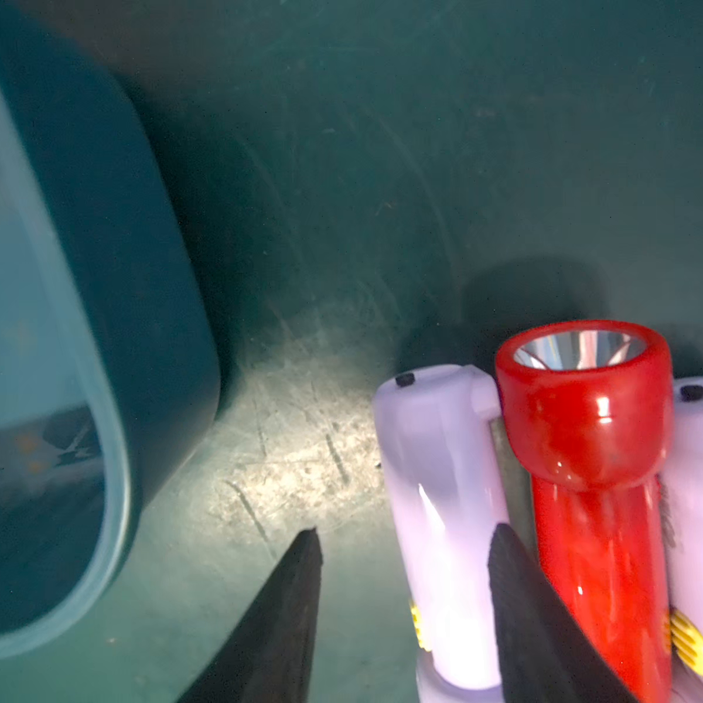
in-plane offset from the gripper's centerline to the red flashlight: right by 4.8 cm; up by 3.4 cm
sideways and up-down fingertip shift to the blue-grey storage box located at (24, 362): left by 14.4 cm; up by 1.1 cm
